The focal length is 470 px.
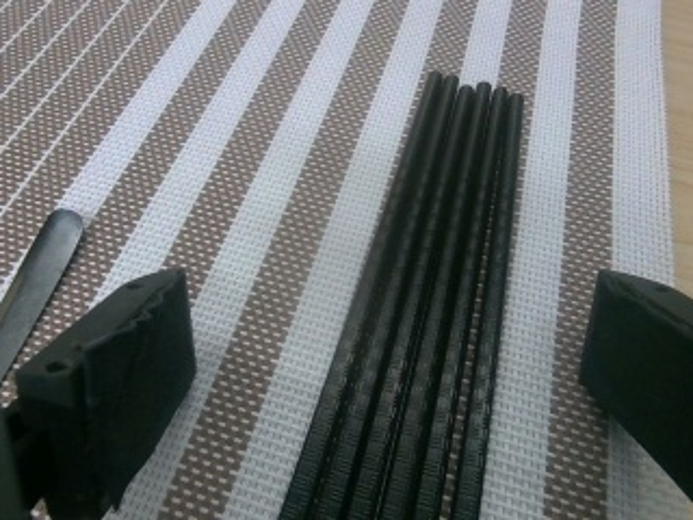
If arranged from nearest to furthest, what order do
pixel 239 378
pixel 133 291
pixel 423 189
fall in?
1. pixel 133 291
2. pixel 239 378
3. pixel 423 189

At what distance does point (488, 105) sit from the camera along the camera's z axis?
0.445 ft

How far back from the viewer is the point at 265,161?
0.13 m

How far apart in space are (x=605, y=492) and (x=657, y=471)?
0.01 m

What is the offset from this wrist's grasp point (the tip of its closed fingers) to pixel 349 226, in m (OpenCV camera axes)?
(-0.007, -0.015, 0.004)

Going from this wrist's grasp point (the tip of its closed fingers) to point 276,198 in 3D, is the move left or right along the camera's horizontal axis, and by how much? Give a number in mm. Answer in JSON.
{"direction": "left", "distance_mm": 26}

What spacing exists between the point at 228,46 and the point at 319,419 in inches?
4.64

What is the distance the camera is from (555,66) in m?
0.15

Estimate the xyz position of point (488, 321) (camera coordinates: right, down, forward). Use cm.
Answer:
(3.1, 1.4, 10.3)

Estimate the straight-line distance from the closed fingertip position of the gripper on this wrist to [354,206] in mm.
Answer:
22

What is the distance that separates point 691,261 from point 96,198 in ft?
0.54

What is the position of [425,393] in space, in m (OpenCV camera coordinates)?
(0.016, 0.027, 0.095)

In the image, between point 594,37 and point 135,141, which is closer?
point 135,141

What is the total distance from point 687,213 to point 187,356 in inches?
5.85

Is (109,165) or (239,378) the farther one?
(109,165)

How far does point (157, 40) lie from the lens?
0.15 meters

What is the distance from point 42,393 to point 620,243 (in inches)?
4.81

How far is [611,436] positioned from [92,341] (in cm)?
9.6

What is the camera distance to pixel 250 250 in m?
0.11

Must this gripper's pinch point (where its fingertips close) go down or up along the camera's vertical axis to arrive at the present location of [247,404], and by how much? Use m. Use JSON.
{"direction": "down", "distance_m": 0.023}

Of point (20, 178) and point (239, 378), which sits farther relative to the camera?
point (20, 178)

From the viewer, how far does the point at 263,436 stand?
0.305 feet

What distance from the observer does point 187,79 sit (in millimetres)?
141

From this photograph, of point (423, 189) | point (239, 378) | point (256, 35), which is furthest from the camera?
point (256, 35)

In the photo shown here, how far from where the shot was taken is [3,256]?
0.11 metres

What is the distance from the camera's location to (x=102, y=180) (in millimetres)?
122

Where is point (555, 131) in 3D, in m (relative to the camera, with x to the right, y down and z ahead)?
(0.059, -0.037, 0.134)
